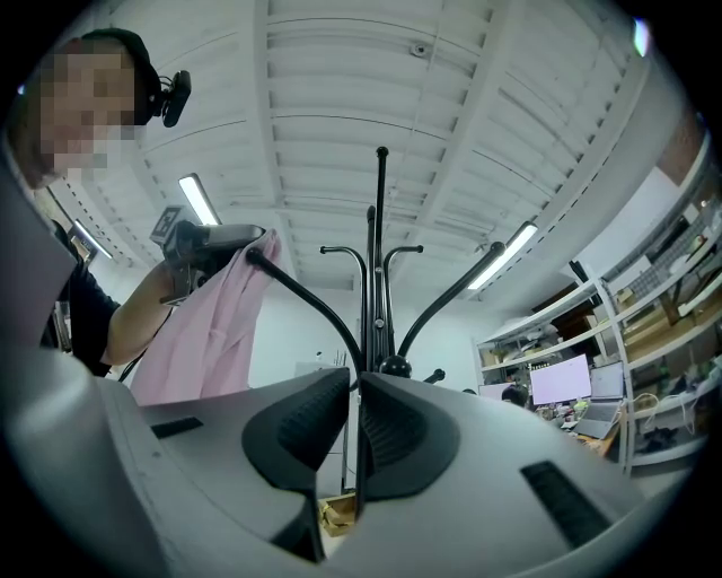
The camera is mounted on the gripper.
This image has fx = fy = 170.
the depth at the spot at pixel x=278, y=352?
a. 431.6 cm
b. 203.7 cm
b
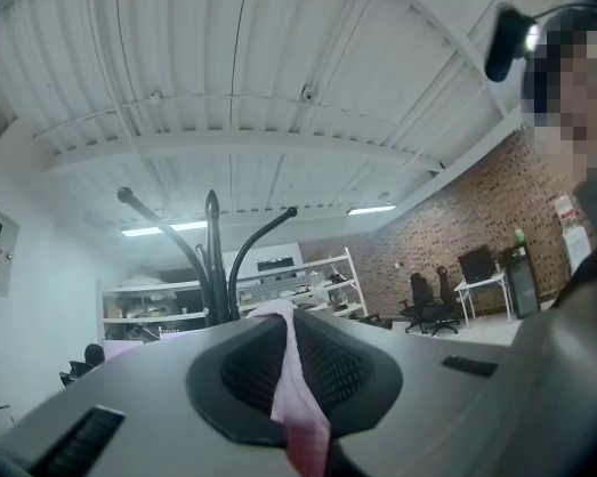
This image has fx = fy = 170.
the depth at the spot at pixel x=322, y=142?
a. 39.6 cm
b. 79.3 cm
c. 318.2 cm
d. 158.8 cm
d
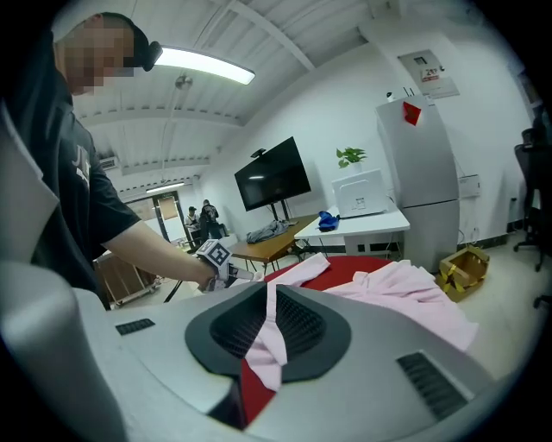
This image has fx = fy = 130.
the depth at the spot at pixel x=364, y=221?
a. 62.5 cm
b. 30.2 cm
a
